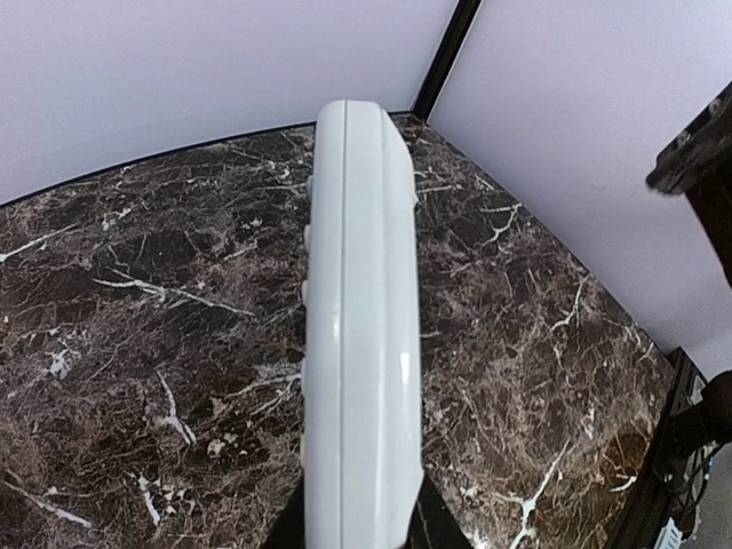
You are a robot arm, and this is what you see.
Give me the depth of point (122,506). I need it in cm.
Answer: 22.2 cm.
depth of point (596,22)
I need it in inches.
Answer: 18.8 in.
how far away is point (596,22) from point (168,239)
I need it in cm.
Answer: 72.5 cm.
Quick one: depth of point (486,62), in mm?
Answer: 673 mm.
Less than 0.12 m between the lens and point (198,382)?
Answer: No.
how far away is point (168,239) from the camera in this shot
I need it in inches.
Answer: 15.3 in.
